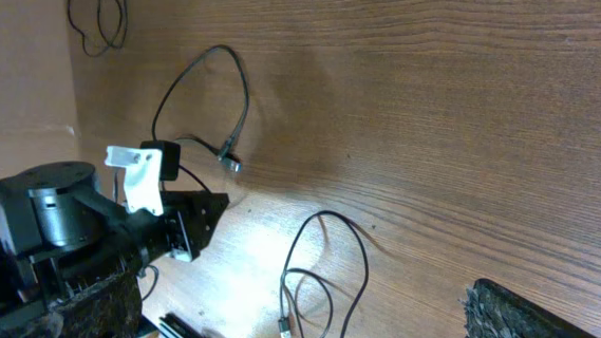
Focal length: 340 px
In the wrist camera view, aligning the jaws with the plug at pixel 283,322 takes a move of three centimetres left and thirty-one centimetres down.
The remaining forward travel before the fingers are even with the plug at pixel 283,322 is twenty-six centimetres.
